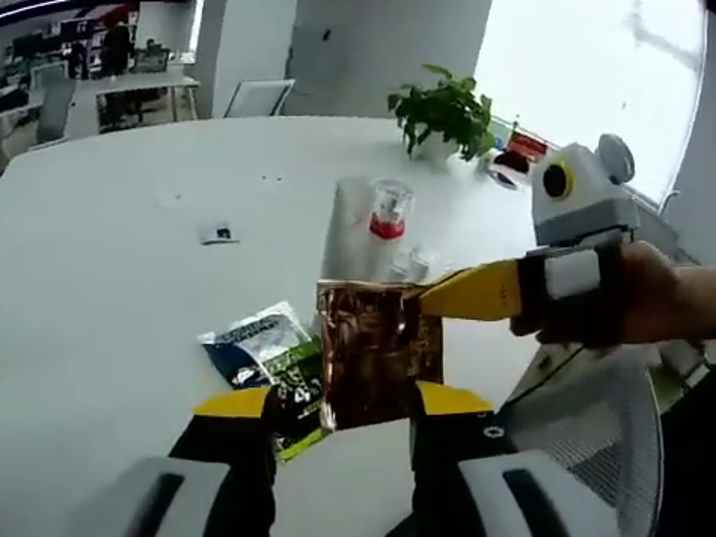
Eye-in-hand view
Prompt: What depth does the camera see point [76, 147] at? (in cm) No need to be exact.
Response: roughly 62 centimeters

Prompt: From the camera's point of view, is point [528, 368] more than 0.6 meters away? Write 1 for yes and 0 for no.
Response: 0

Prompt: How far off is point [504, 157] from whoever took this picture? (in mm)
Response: roughly 1380 millimeters

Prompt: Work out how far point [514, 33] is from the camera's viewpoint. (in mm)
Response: roughly 1738 millimeters

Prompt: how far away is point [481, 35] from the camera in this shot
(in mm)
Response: roughly 1902 millimeters

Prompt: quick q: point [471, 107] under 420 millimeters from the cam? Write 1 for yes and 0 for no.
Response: 0

